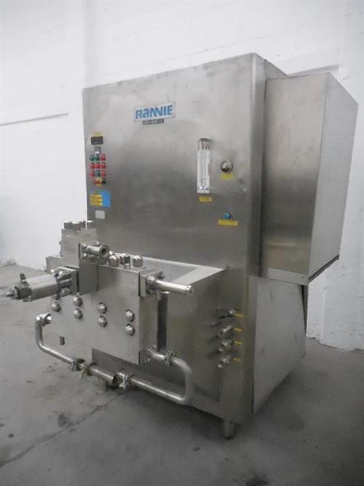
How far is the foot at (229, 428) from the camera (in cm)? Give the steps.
Edge pixels: (229, 421), (229, 439)
Real span ≈ 9.8 cm
Span in the image = 439 - 421 = 18 px
Focal length ≈ 350 px
Depth = focal length * real span / span in the image = 350 * 9.8 / 18 = 190.6 cm
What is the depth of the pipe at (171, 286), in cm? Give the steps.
Edge pixels: (145, 280), (192, 291)
Real span ≈ 16.3 cm
Span in the image = sqrt((192 - 145)^2 + (291 - 280)^2) = 48 px
Depth = focal length * real span / span in the image = 350 * 16.3 / 48 = 118.9 cm
